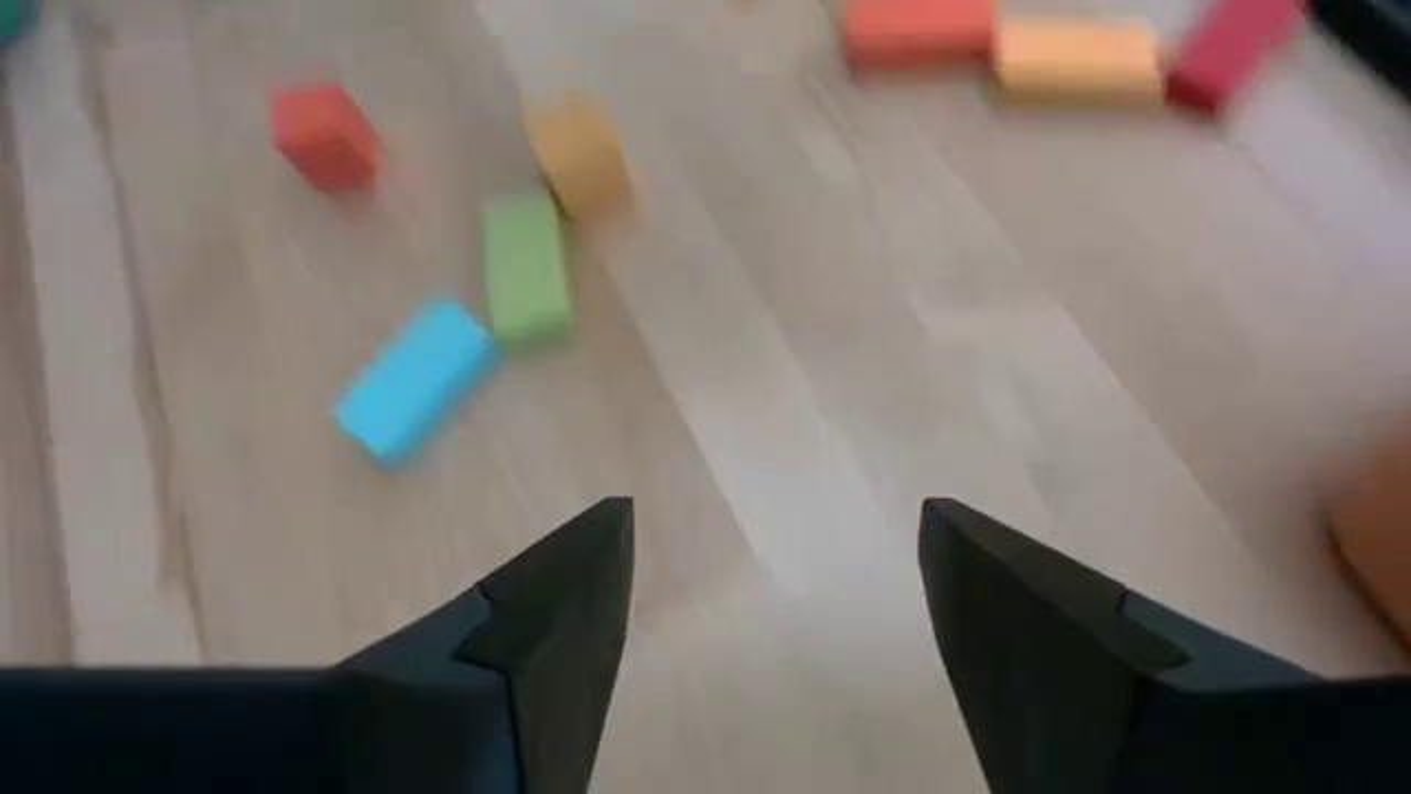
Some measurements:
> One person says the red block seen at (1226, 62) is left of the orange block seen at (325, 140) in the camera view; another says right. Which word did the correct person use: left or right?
right
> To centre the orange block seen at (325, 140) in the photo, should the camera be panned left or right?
left
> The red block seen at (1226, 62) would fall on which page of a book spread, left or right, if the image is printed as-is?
right
